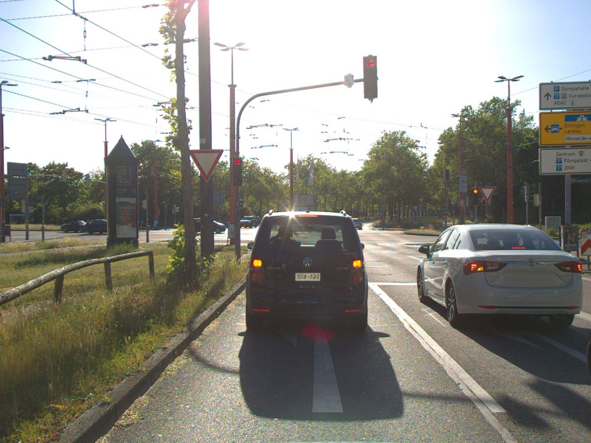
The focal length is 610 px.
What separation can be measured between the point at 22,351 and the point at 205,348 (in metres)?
2.45

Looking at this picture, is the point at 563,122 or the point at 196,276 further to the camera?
the point at 563,122

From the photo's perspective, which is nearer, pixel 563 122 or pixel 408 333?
pixel 408 333

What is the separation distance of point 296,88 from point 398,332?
35.3 feet

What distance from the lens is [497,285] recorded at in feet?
26.7

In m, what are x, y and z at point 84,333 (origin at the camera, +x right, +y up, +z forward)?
(-2.49, -1.26, 7.22)

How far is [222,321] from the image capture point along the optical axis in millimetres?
9203

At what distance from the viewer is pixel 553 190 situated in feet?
223

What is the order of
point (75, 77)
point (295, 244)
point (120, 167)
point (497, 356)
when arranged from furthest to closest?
point (120, 167) → point (75, 77) → point (295, 244) → point (497, 356)

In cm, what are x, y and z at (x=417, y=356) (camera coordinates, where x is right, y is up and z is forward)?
(142, -149, 698)

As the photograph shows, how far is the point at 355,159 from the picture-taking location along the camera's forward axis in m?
40.6

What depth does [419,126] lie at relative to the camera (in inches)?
1352

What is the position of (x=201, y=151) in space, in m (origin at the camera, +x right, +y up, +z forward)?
(-2.25, 1.59, 14.52)

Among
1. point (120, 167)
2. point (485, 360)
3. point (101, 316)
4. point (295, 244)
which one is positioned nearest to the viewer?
point (485, 360)

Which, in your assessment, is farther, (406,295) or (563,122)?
(563,122)

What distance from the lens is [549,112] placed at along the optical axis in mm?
22154

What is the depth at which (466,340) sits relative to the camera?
306 inches

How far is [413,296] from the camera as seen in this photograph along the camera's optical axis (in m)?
12.3

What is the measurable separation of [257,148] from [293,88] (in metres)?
15.8

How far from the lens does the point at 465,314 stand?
28.7ft

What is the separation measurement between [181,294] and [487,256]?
471 centimetres

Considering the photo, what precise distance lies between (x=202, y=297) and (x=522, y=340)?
5202 millimetres

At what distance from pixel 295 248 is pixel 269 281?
1.82 metres
